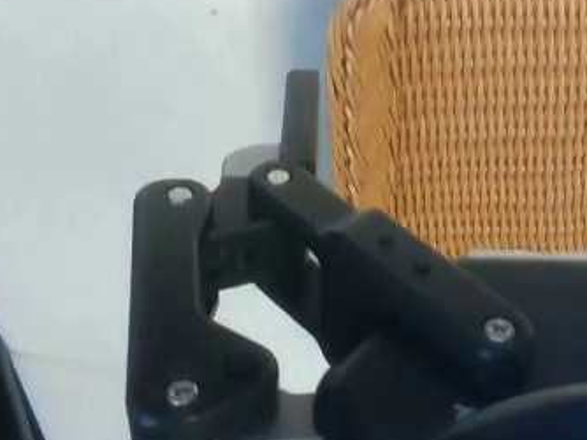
Q: I need to know: is pixel (x=79, y=372) nearer the camera than pixel (x=368, y=104) is? Write 1 for yes and 0 for no.
A: 0
Q: Please verify whether the lens is less than 800 mm from pixel (x=197, y=115). Write 1 for yes and 0 for no.
A: 1
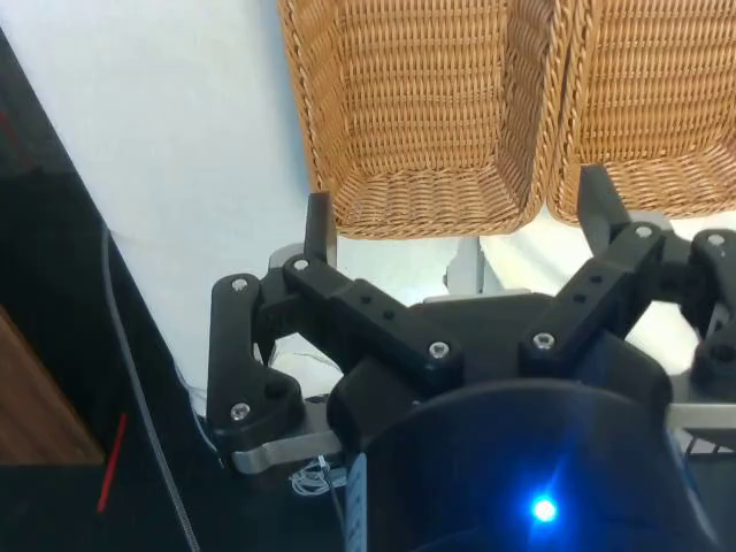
Q: I need to know: is pixel (x=215, y=161) nearer the camera than pixel (x=66, y=301) is? Write 1 for yes and 0 for no.
A: 1
Q: Please verify whether the lens is less than 490 mm from pixel (x=86, y=507). Write 1 for yes and 0 for no.
A: 0
